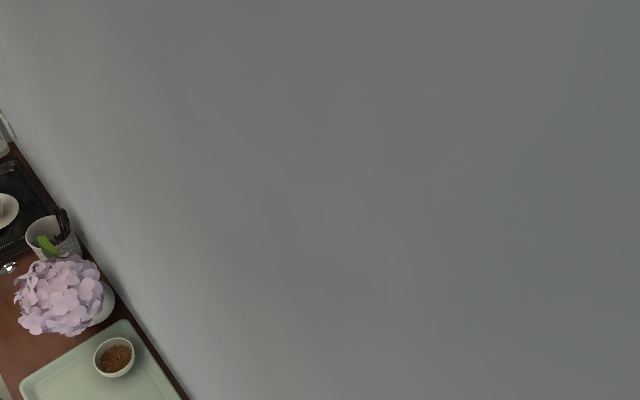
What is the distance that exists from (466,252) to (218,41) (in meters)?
0.16

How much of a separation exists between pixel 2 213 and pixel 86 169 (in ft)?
3.08

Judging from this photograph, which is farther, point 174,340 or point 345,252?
point 174,340

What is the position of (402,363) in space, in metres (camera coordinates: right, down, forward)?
(0.045, 0.090, 0.254)

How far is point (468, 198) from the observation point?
161 millimetres

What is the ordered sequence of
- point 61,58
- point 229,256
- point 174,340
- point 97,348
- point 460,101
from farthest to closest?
1. point 97,348
2. point 174,340
3. point 61,58
4. point 229,256
5. point 460,101

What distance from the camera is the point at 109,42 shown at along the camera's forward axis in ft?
1.23

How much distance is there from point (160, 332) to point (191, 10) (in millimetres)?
947

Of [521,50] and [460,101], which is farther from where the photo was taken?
[460,101]

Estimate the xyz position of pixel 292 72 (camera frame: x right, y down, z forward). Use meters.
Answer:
(-0.012, -0.057, 0.205)

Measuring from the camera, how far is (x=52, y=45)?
0.53m

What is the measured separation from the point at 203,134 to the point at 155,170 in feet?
0.51

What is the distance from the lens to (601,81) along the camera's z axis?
11.2 centimetres

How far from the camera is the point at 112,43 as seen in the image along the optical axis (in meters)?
0.37

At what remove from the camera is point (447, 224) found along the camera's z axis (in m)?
0.17

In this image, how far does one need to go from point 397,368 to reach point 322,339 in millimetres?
78

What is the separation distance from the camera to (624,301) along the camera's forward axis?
0.13 metres

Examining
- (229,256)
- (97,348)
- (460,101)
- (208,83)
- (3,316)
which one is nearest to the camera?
(460,101)

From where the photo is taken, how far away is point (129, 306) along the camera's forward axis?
1.33 metres

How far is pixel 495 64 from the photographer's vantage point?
13.0 cm

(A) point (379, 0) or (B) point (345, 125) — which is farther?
(B) point (345, 125)

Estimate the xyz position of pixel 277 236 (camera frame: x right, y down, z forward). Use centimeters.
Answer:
(-2.8, 2.4, 30.1)

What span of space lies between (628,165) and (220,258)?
0.35m
